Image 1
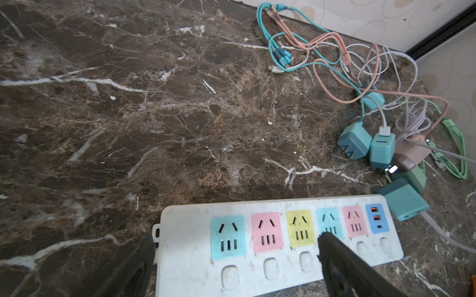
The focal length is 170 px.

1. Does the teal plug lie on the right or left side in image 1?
right
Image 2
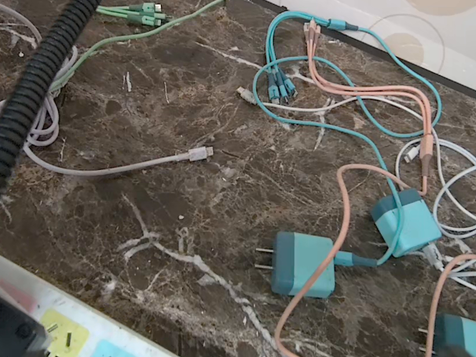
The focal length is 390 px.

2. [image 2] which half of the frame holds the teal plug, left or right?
right
